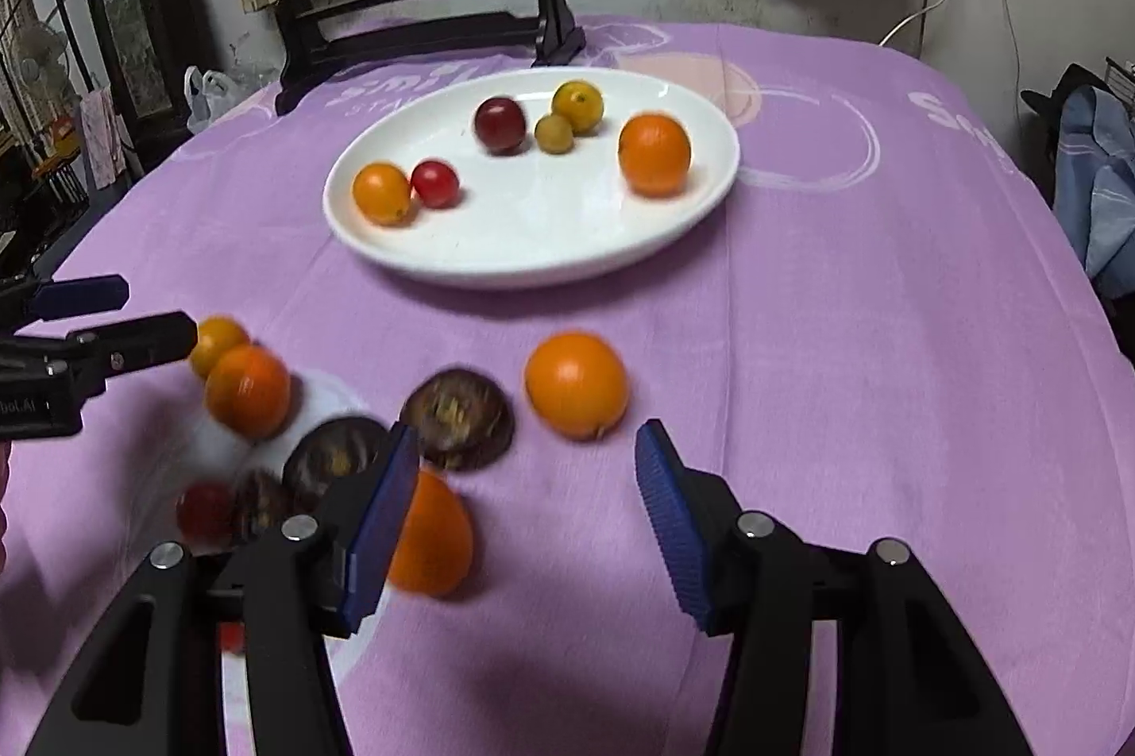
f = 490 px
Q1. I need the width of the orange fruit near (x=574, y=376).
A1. Looks like 0.035 meters.

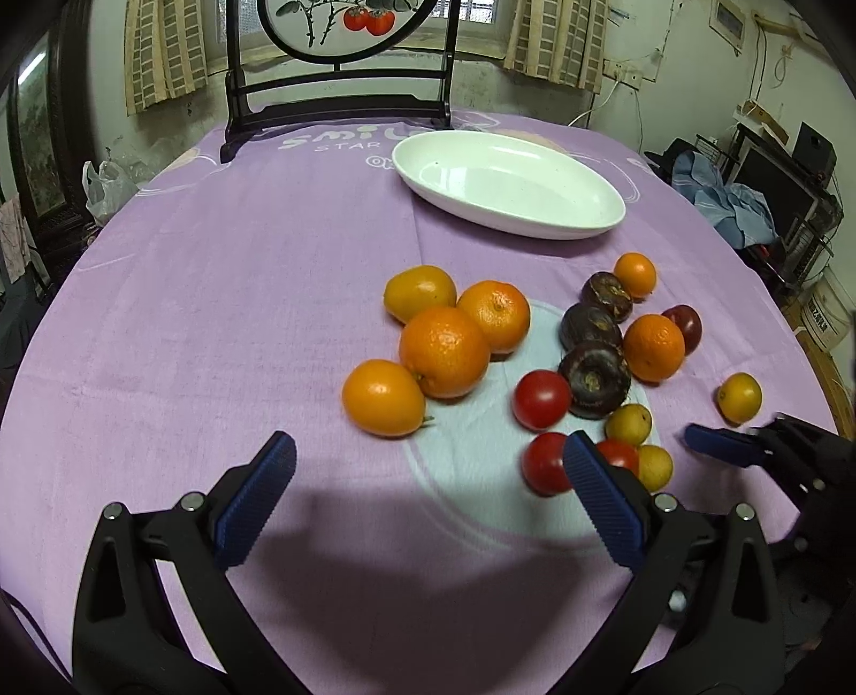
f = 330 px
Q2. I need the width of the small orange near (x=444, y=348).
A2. Looks like 0.039 meters.

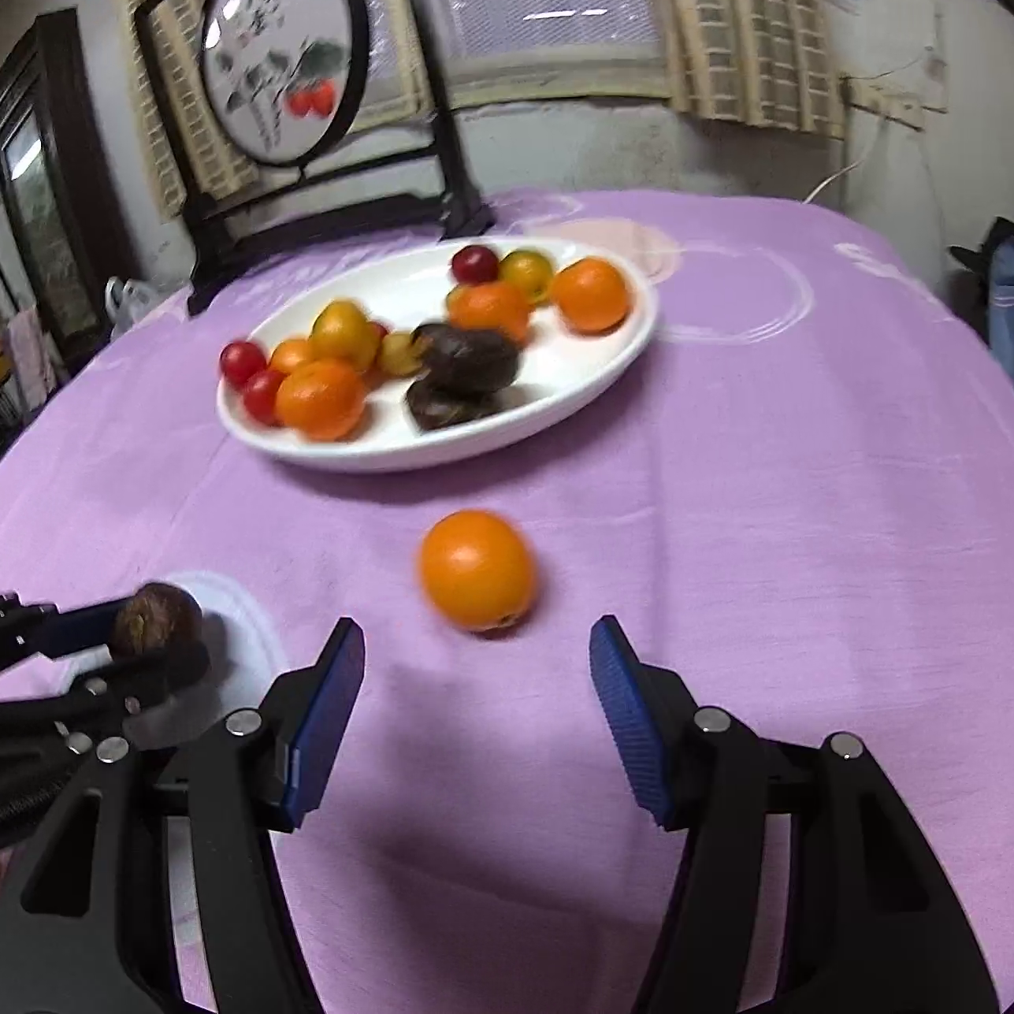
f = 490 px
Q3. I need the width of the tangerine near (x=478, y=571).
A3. Looks like 0.039 meters.

